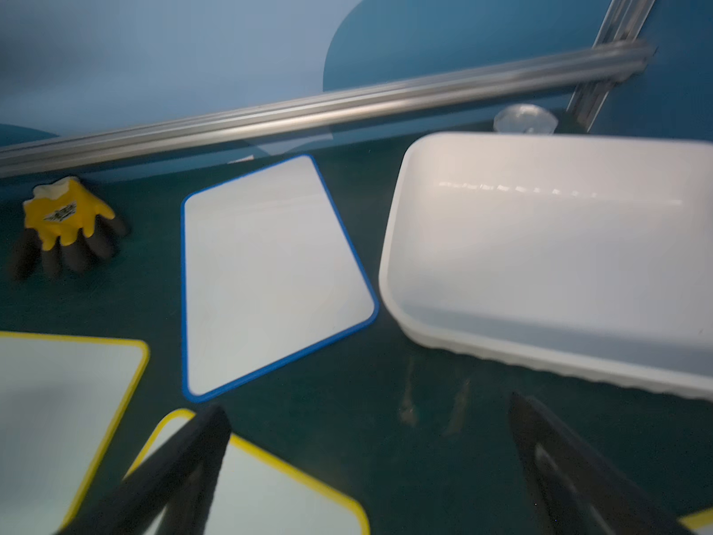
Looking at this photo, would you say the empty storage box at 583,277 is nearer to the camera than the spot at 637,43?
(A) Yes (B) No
(A) Yes
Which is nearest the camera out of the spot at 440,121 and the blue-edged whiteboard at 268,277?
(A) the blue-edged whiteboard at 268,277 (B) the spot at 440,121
(A) the blue-edged whiteboard at 268,277
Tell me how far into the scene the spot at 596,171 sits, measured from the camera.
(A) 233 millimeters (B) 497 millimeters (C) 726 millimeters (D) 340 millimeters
(D) 340 millimeters
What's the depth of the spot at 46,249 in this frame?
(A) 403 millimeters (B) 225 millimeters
(A) 403 millimeters
